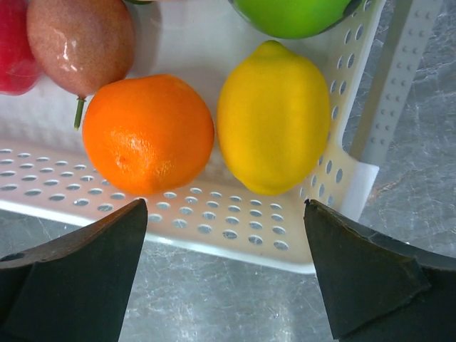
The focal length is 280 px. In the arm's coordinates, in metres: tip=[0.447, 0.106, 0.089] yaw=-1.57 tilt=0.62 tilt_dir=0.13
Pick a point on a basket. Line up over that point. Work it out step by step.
Basket: at (214, 221)
Where the gripper would land: (233, 169)
Gap right in the image ≈ -0.007 m
Gap up in the image ≈ -0.017 m
Image right, in the arm's axes = (cos(yaw), sin(yaw)) = (cos(-1.57), sin(-1.57)) = (0.001, -1.000)
Image up, in the arm's axes = (-sin(yaw), cos(yaw)) = (1.000, 0.001)
Move = gap right × image right + gap up × image up = -0.007 × (0.001, -1.000) + (-0.017) × (1.000, 0.001) = (-0.017, 0.007) m
Target = tip + move = (0.447, 0.106) + (-0.017, 0.007) = (0.430, 0.113) m
Distance to move = √((-0.017)² + 0.007²) = 0.018 m
Already lined up (within 0.02 m)? 0.018 < 0.02, so yes
